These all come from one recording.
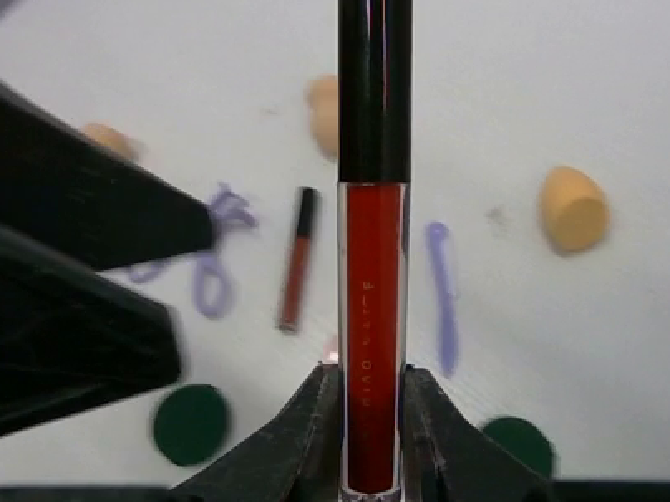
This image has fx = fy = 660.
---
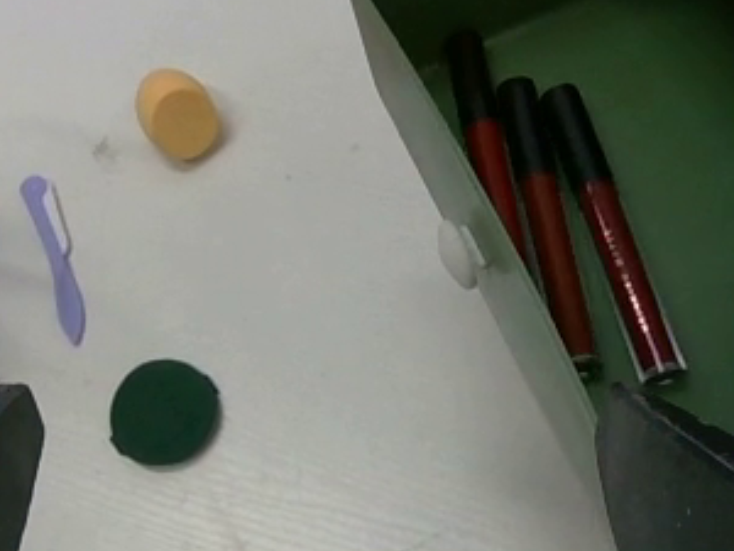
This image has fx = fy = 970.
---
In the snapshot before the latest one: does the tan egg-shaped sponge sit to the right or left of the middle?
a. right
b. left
a. right
